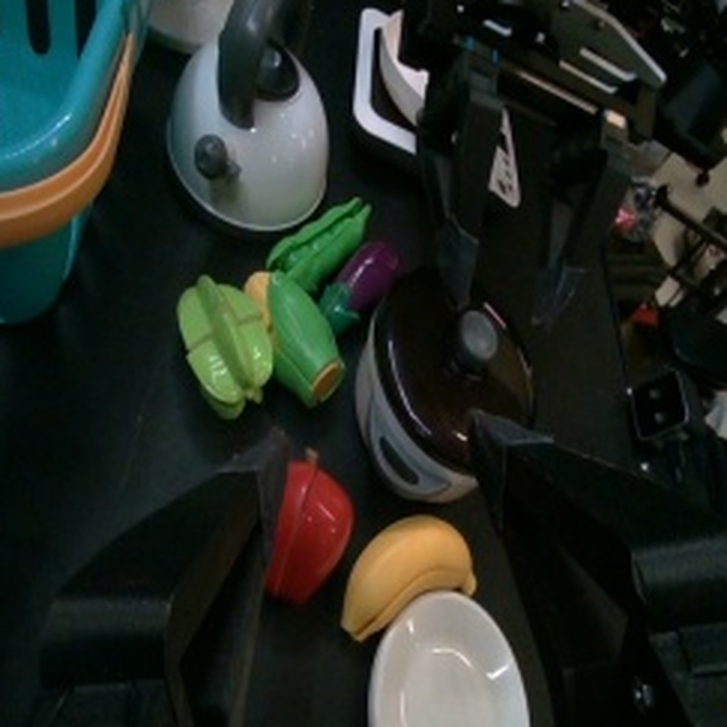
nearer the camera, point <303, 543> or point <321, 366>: Point <303, 543>
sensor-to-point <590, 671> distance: 3.9 inches
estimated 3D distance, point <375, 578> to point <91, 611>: 7.8 inches
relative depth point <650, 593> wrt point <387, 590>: -7.2 inches
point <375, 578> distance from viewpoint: 10.0 inches
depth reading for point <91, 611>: 2.8 inches
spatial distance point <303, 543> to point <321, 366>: 3.5 inches
